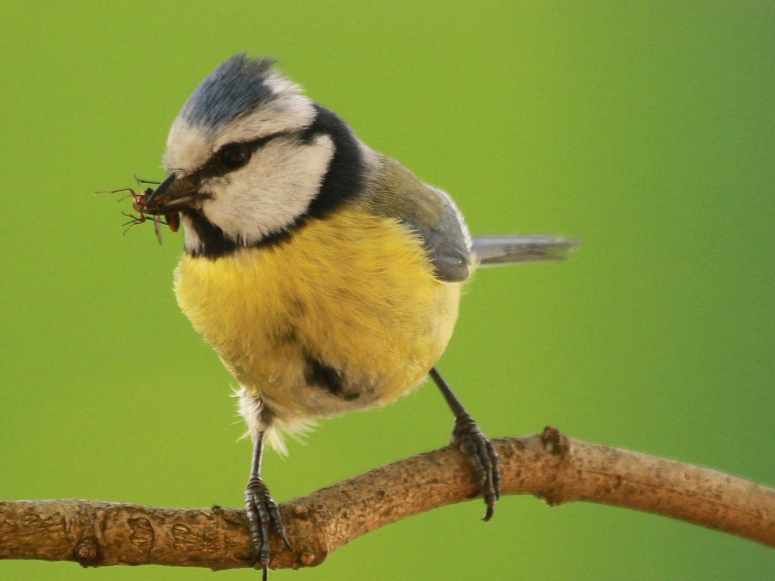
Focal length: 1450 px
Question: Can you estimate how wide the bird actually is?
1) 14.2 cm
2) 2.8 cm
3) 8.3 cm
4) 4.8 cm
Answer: 4

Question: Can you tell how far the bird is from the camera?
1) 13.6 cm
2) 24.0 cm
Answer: 2

